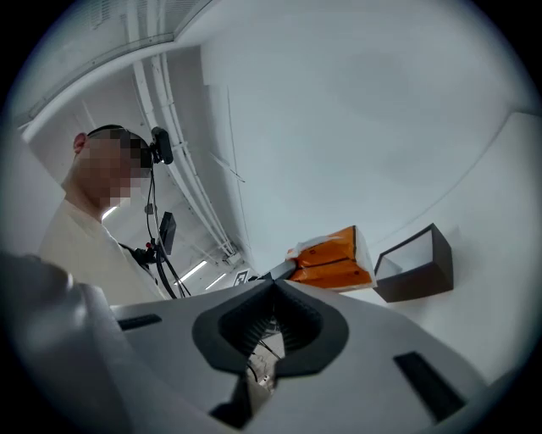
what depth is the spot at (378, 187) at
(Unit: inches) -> about 18.4 in
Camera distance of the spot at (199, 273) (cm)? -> about 471.7 cm
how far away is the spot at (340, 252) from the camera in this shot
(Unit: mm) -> about 169 mm
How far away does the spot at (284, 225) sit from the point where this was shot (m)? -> about 1.326 m
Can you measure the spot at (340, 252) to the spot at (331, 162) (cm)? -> about 54.3 cm
